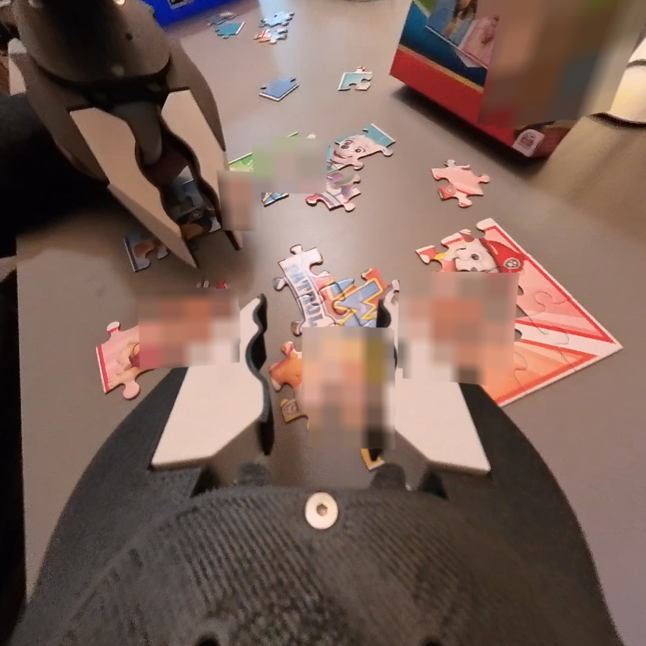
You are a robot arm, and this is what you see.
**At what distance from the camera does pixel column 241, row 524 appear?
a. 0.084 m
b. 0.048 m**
b

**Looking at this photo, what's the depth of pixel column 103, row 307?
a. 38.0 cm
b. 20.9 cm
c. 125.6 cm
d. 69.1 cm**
b

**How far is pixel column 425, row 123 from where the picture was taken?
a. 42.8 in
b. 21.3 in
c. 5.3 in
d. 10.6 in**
d

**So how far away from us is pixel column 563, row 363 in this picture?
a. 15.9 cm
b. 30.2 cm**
a

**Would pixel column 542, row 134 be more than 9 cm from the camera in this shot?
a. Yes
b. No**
a

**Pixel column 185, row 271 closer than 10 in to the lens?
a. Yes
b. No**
a

